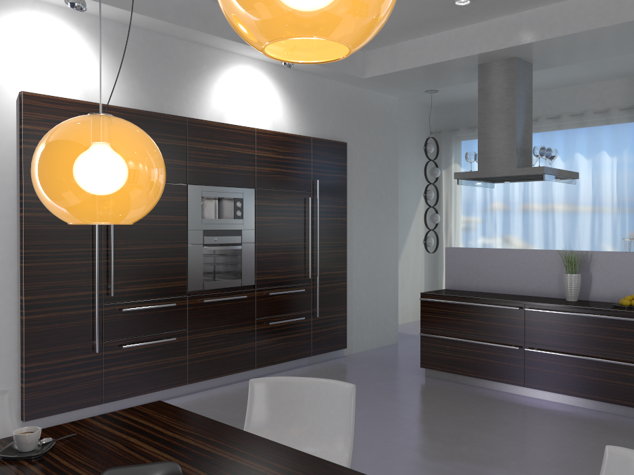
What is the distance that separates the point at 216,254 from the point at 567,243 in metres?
5.24

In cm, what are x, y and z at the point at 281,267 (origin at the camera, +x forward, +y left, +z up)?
(622, 37, -31)

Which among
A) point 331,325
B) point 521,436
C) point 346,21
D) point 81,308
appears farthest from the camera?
point 331,325

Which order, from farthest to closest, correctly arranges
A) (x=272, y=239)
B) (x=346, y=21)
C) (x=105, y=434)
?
(x=272, y=239)
(x=105, y=434)
(x=346, y=21)

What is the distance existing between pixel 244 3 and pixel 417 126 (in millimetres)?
8863

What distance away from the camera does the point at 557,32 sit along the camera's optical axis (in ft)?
17.3

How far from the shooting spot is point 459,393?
546cm

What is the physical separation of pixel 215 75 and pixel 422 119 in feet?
16.0

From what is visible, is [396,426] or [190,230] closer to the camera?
[396,426]

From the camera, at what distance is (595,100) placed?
820 centimetres

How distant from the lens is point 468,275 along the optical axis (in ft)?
20.4

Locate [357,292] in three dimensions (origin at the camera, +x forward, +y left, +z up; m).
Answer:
(7.22, -0.48, -0.67)

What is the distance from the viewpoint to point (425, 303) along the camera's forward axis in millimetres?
6018

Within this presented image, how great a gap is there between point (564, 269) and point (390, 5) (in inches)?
196

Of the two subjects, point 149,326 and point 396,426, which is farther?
point 149,326

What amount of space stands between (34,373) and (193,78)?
2.83 m

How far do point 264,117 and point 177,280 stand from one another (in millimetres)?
1919

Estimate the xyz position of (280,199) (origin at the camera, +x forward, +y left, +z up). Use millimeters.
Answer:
(6199, 374, 392)

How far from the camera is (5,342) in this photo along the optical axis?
4.34 meters

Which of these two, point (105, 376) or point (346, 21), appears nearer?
point (346, 21)

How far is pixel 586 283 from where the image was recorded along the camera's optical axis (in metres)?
5.39

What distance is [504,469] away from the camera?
3744 mm

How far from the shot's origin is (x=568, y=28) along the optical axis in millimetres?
5192
